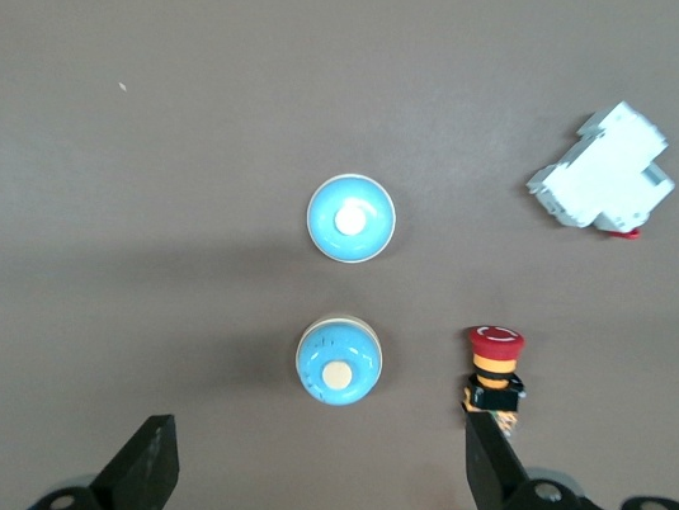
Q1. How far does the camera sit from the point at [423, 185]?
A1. The point at [423, 185] sits about 351 millimeters away.

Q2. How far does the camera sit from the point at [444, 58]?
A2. The point at [444, 58] sits about 341 millimeters away.

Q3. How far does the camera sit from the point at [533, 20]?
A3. The point at [533, 20] sits about 335 millimeters away.

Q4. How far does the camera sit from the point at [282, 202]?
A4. The point at [282, 202] sits about 358 millimeters away.

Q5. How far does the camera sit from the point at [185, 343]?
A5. The point at [185, 343] sits about 373 millimeters away.

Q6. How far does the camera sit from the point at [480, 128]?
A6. The point at [480, 128] sits about 345 millimeters away.

